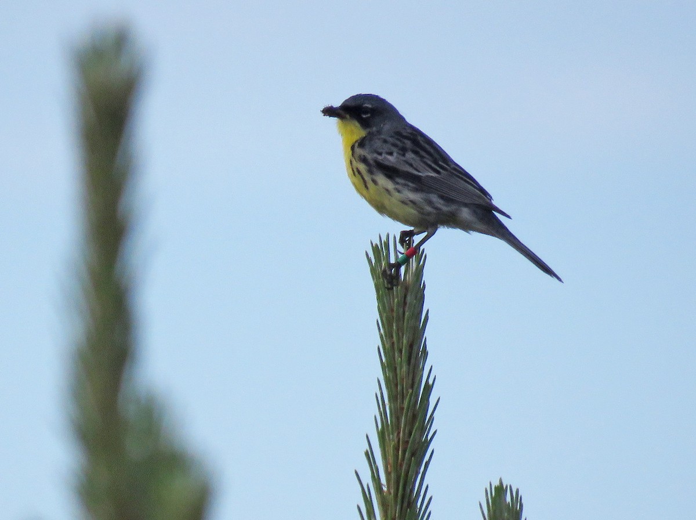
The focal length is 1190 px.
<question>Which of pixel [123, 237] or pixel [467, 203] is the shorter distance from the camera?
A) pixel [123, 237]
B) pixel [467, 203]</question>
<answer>A)</answer>
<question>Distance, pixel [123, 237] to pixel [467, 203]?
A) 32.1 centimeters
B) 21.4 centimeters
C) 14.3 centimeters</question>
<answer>A)</answer>
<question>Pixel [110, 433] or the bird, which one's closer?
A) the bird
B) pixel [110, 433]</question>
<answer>B)</answer>
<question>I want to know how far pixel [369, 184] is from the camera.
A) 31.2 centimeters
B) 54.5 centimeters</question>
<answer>B)</answer>
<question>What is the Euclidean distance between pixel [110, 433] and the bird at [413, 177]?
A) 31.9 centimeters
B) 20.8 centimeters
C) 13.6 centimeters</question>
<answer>A)</answer>
